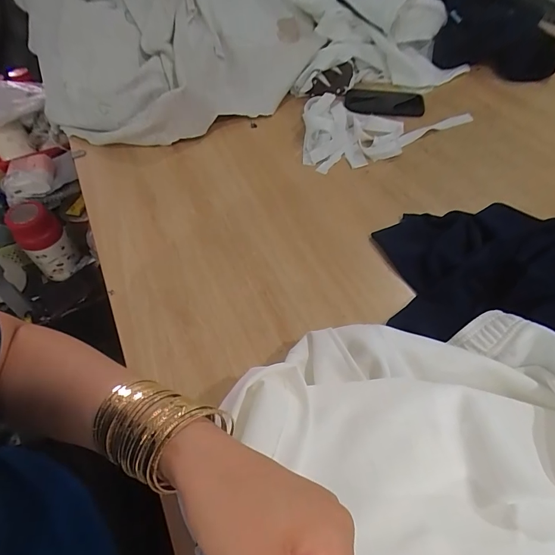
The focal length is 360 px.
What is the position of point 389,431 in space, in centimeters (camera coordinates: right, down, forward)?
(9.2, 12.7, 29.3)

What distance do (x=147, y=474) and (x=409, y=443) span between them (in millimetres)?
205

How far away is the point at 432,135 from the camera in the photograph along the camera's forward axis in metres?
0.650

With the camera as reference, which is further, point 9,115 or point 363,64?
point 9,115

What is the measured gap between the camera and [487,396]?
30.8 cm

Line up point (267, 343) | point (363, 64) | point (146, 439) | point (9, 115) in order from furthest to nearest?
point (9, 115) → point (363, 64) → point (267, 343) → point (146, 439)

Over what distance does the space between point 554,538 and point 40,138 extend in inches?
53.46

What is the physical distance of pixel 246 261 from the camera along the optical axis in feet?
1.659

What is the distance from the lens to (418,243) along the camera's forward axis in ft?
1.604

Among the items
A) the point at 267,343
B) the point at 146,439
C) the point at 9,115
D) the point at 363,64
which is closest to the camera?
the point at 146,439

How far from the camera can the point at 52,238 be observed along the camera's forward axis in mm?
873

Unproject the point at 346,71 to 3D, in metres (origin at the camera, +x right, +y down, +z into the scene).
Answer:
(0.138, -0.411, 0.737)

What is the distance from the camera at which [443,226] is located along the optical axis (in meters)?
0.485

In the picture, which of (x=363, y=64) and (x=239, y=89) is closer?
(x=239, y=89)

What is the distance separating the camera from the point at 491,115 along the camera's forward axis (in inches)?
27.26

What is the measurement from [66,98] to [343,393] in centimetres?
76.2

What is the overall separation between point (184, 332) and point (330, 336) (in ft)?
0.597

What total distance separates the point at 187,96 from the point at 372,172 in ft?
1.102

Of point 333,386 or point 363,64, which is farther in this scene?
point 363,64

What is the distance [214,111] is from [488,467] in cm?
67.7

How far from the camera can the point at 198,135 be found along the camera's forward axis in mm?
677

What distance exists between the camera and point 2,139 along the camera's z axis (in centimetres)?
106.9

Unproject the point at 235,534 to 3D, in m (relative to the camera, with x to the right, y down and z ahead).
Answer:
(-0.018, 0.109, 0.151)
